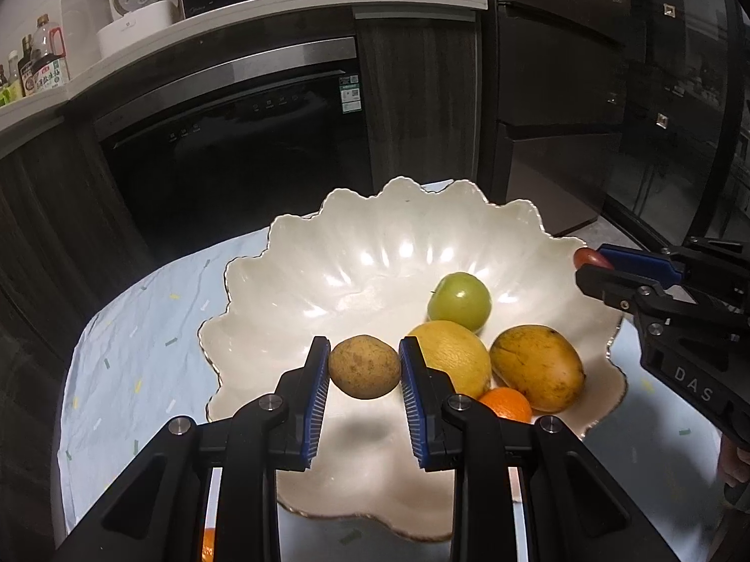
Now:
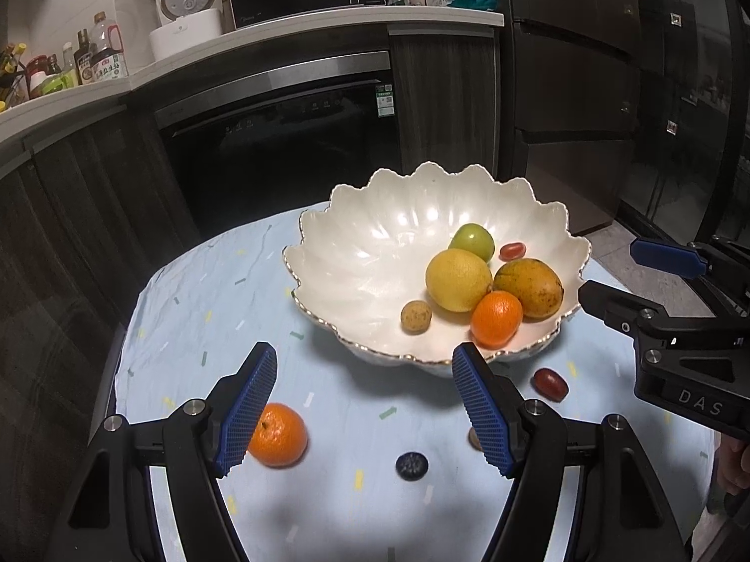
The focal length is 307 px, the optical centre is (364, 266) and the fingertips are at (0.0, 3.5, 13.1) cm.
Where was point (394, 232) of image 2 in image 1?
[357, 275]
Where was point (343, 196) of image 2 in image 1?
[285, 232]
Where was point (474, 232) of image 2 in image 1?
[464, 288]
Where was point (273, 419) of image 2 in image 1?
[208, 553]
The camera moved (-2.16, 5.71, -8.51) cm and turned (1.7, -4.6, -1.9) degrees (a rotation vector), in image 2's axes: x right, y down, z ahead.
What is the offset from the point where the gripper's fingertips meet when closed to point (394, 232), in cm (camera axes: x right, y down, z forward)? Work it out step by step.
In image 1: (357, 275)
Lens distortion: small
Corrected for the turn = (357, 275) rotated by (-1.7, 4.6, 1.9) degrees = (381, 284)
Disparity in y = 284 − 232 = 52 px
Pixels from centre = 284 − 266 = 18 px
Depth = (focal length × move down − pixels from centre × move ahead) ÷ disparity = (307 × 5.71 − 18 × (-8.51)) ÷ 52 = (1752.97 − (-153.18)) ÷ 52 = 1906.15 ÷ 52 = 36.7 cm
Right of the camera ≈ 3.7 cm
Down from the camera ≈ -4.2 cm
From the fingertips = (right, down, depth) − fingertips = (3.7, -4.2, 36.7) − (0.0, 3.5, 13.1) = (3.7, -7.7, 23.6) cm
Is that point where the fingertips would close? no
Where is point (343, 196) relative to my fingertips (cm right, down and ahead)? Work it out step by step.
In image 1: (285, 232)
Lens distortion: small
Corrected for the turn = (285, 232) rotated by (-1.7, 4.6, 1.9) degrees = (312, 240)
Disparity in y = 240 − 196 = 44 px
Pixels from centre = 240 − 266 = -26 px
Depth = (focal length × move down − pixels from centre × move ahead) ÷ disparity = (307 × 5.71 − (-26) × (-8.51)) ÷ 44 = (1752.97 − 221.26) ÷ 44 = 1531.71 ÷ 44 = 34.8 cm
Right of the camera ≈ -2.5 cm
Down from the camera ≈ -8.1 cm
From the fingertips = (right, down, depth) − fingertips = (-2.5, -8.1, 34.8) − (0.0, 3.5, 13.1) = (-2.5, -11.6, 21.7) cm
Is that point where the fingertips would close? no
